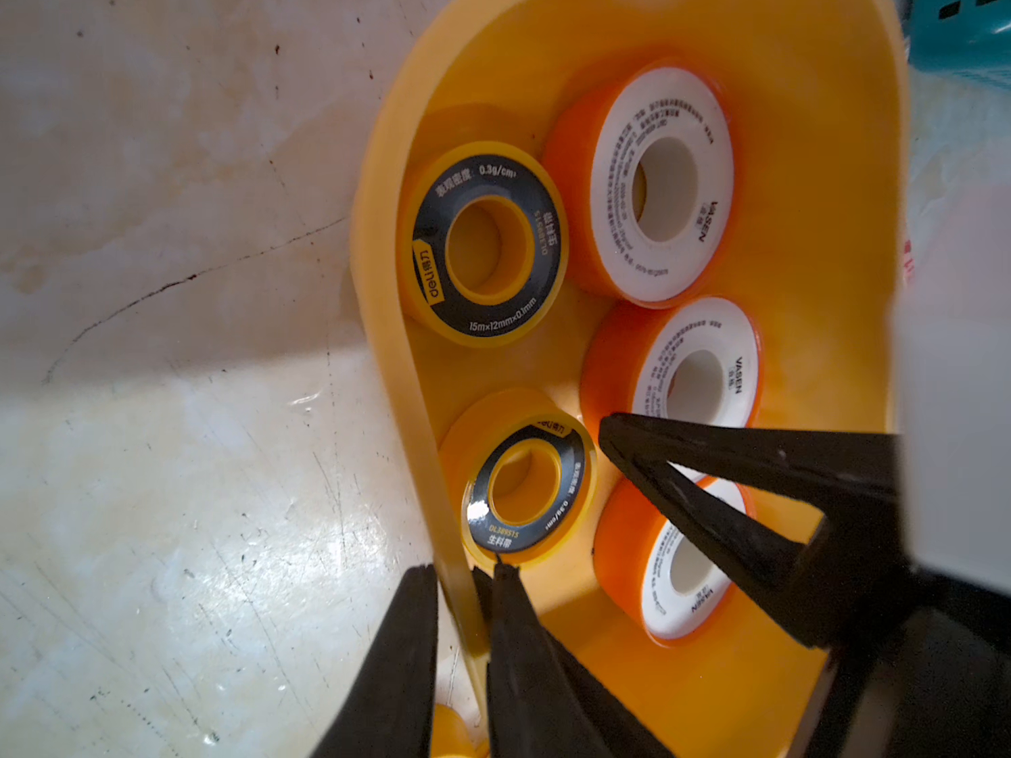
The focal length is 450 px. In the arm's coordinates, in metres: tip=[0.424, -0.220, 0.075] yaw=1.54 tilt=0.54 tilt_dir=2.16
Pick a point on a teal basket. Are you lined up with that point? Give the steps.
Teal basket: at (988, 30)
Where the gripper would land: (454, 598)
Gap right in the picture ≈ 0.272 m
Gap up in the picture ≈ 0.158 m
Picture right, in the arm's axes = (cos(yaw), sin(yaw)) = (cos(1.54), sin(1.54)) = (0.031, 1.000)
Picture up, in the arm's axes = (-sin(yaw), cos(yaw)) = (-1.000, 0.031)
Move = gap right * picture right + gap up * picture up = 0.272 * (0.031, 1.000) + 0.158 * (-1.000, 0.031) = (-0.150, 0.277) m
New position = tip + move = (0.424, -0.220) + (-0.150, 0.277) = (0.274, 0.057) m
Length of the move = sqrt((-0.150)^2 + 0.277^2) = 0.315 m
Lined up (within 0.02 m)? 0.315 >= 0.02, so no
